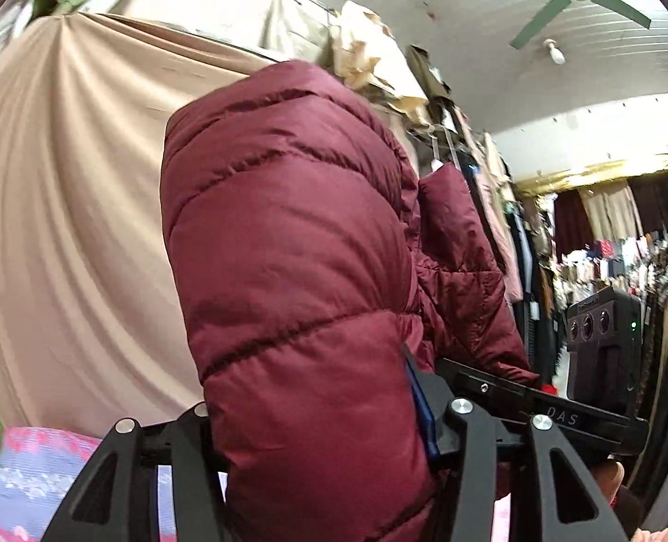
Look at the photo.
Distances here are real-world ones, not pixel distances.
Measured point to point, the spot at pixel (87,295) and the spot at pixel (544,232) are 146.6 inches apart.
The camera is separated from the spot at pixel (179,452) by 2.4 inches.
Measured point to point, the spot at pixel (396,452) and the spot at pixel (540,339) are 116.8 inches apart.
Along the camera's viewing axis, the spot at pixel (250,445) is 2.6 inches out.
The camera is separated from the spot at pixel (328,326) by 3.1 inches.
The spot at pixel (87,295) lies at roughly 16.8 inches from the camera.
